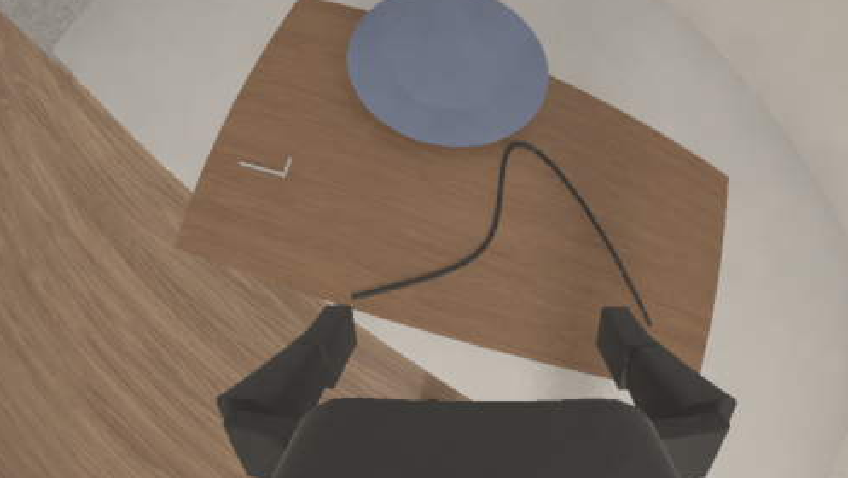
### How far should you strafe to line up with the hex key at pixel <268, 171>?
left: 20.0 centimetres

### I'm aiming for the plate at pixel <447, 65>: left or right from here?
left

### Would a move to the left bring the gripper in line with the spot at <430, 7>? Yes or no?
yes

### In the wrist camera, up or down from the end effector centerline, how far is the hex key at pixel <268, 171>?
up: 3.8 centimetres

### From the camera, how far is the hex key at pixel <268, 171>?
32.5 centimetres

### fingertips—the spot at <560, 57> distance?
42.5 centimetres

